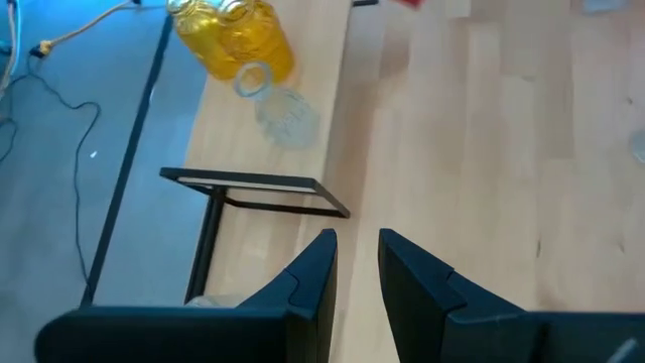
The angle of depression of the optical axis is 66 degrees.
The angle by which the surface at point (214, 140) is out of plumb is 89 degrees.
